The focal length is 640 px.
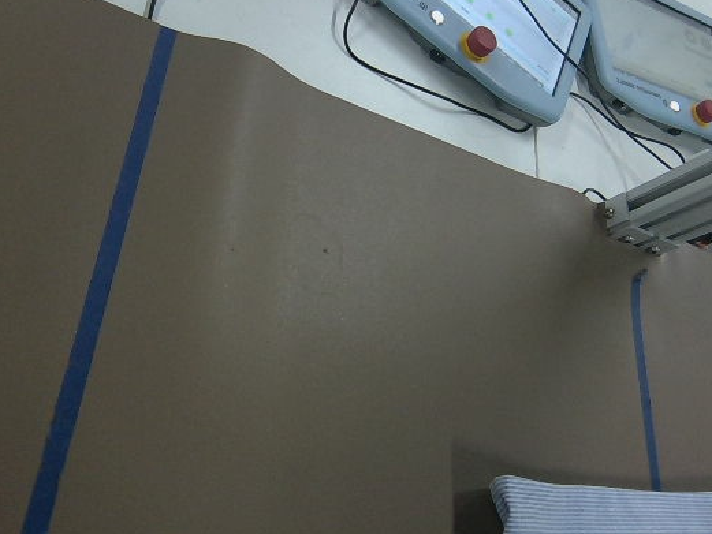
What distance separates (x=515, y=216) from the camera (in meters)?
0.48

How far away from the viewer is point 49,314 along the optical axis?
29.8 cm

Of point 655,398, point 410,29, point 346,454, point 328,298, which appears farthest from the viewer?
point 410,29

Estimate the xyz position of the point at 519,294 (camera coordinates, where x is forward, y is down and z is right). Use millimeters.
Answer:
(458, 19, 117)

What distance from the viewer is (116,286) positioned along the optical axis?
0.32 meters

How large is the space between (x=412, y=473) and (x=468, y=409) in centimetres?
5.9

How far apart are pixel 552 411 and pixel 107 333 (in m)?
0.29

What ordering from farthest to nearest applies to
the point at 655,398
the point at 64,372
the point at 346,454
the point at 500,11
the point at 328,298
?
the point at 500,11
the point at 655,398
the point at 328,298
the point at 346,454
the point at 64,372

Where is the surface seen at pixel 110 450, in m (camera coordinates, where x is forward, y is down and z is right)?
(0.292, 0.084, -0.113)

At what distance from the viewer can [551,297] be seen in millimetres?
473

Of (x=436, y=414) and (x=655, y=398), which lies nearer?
(x=436, y=414)

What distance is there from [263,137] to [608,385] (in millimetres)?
307

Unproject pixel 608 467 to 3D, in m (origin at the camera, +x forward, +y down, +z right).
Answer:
(0.446, 0.138, 0.174)

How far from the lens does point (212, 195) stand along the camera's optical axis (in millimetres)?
360

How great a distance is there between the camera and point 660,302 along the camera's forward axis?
537 millimetres

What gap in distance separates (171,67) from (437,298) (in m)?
0.22

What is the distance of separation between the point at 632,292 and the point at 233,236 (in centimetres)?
33.7

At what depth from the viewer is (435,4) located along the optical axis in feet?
2.09

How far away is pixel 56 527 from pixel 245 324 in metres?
0.13

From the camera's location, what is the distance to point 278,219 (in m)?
0.38

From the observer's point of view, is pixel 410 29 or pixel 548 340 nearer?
pixel 548 340

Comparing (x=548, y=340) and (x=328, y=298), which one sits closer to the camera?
(x=328, y=298)

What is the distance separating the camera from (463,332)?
42.1 cm
